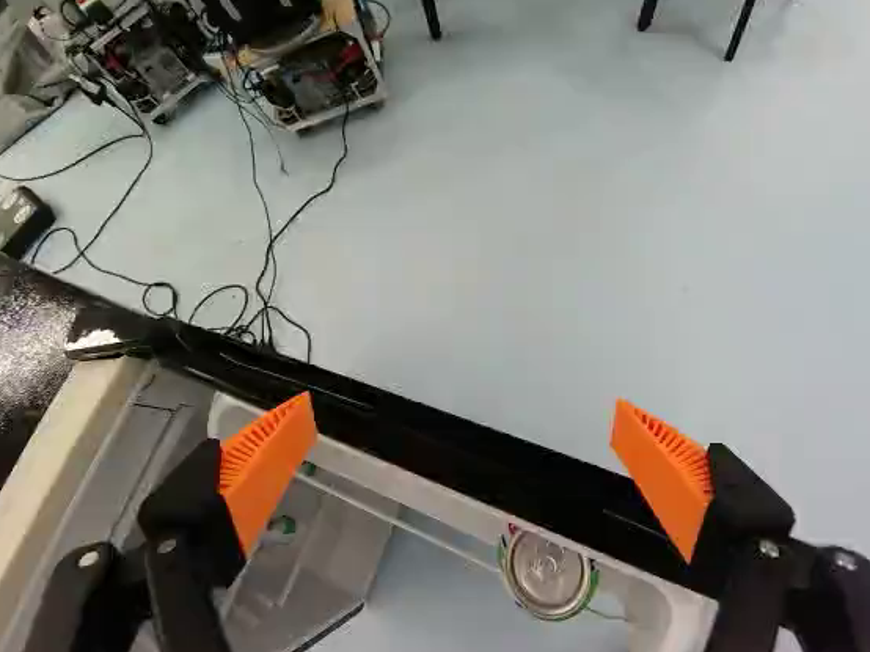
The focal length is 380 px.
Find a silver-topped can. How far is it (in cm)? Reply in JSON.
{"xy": [547, 574], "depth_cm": 23.2}
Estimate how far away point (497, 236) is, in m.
1.196
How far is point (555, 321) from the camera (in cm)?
105.5
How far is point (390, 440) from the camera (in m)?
0.237
